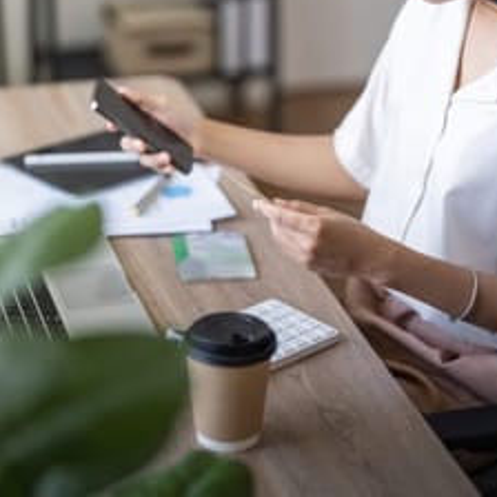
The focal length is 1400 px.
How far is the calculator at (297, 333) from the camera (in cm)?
142.4
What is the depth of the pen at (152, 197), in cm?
174.7
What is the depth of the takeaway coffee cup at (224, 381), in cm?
119.9
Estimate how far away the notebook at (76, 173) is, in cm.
184.5
